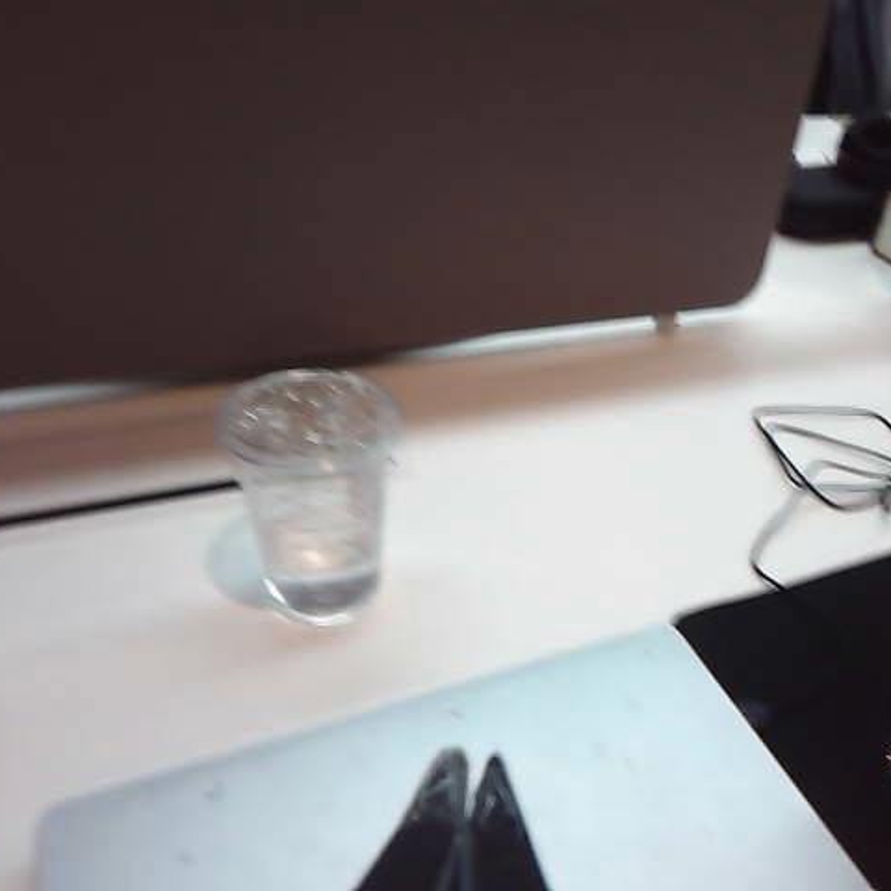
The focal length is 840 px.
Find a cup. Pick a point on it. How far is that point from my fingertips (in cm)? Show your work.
Where the fingertips would meet: at (473, 785), depth ~ 9.5 cm
Cup: at (307, 435), depth ~ 43.8 cm
Forward = object depth - fingertip depth = 43.8 - 9.5 = 34.3 cm
Right of the fingertips ~ -12.0 cm
Down from the fingertips ~ -4.4 cm
Straight-line distance = sqrt(forward**2 + right**2 + down**2) = sqrt(34.3**2 + (-12.0)**2 + (-4.4)**2) = 36.6 cm
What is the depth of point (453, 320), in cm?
72.8
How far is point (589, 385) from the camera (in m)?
0.75
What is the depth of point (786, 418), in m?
0.73
